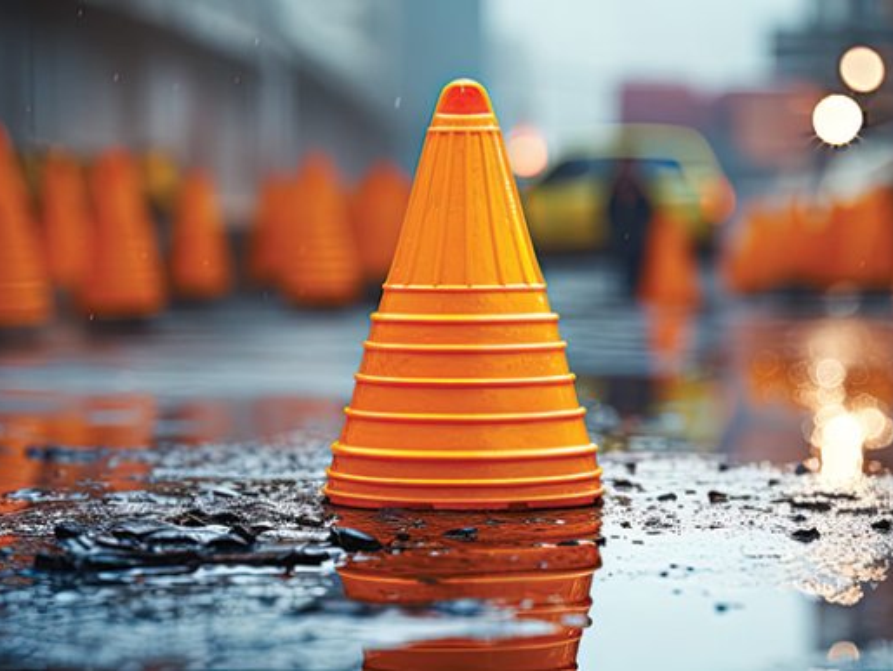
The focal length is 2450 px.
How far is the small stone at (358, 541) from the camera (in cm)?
633.2
